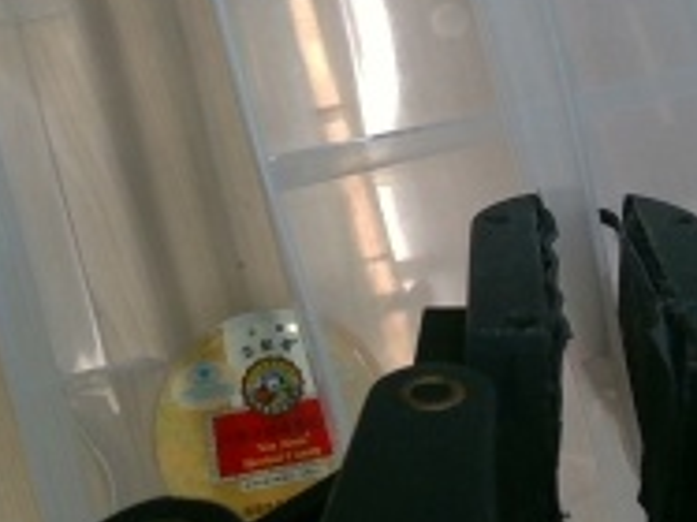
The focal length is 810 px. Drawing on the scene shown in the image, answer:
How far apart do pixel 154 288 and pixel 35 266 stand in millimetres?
36

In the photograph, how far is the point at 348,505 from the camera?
61 mm

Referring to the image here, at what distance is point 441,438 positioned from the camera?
0.220ft

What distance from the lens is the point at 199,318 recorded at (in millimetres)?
281

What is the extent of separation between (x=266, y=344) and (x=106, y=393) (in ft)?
0.181

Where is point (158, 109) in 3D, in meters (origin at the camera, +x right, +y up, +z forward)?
(-0.062, 0.051, 0.288)

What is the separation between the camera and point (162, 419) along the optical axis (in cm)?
25.2

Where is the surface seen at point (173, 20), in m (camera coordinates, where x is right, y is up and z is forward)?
(-0.059, 0.084, 0.293)

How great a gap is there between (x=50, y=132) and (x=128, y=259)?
48 mm

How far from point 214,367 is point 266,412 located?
0.067 ft

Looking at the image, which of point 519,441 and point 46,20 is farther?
point 46,20

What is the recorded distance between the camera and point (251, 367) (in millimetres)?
256

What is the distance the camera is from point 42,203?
0.918 feet

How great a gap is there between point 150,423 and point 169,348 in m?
0.024

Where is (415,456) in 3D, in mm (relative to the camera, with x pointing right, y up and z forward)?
(6, -15, 65)

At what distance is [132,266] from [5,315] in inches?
3.84

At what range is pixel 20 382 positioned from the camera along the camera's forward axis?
0.593 feet

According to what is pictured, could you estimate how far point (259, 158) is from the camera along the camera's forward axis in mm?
283

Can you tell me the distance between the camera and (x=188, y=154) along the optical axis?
0.943 ft
